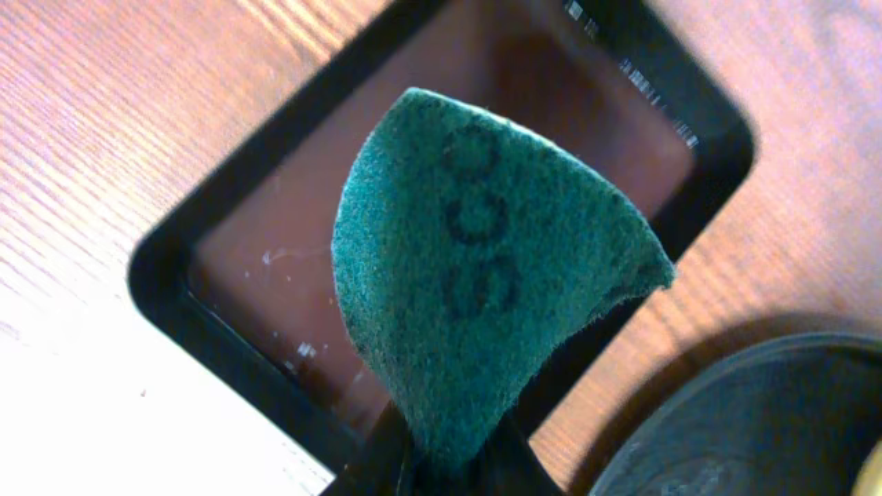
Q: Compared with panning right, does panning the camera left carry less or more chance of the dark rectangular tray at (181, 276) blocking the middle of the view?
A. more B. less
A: A
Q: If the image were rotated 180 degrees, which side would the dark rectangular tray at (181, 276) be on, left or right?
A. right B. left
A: A
